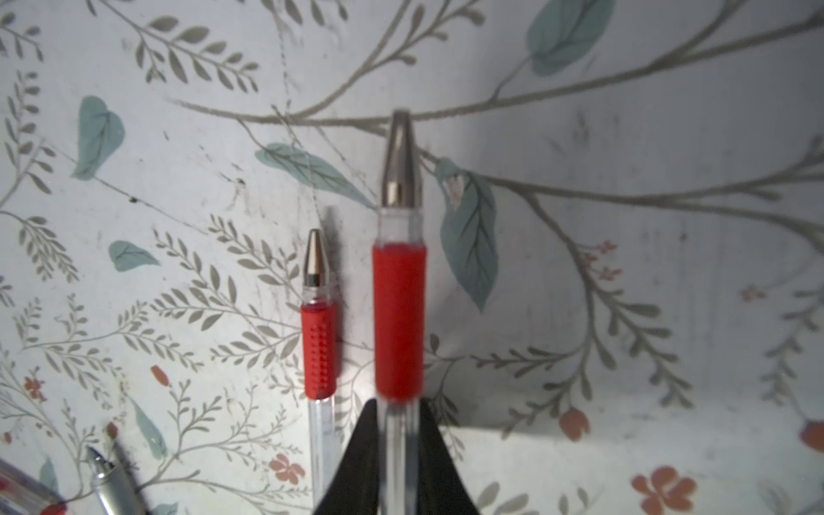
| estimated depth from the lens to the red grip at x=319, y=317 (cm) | 8.6 |
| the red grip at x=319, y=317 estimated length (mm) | 30 |
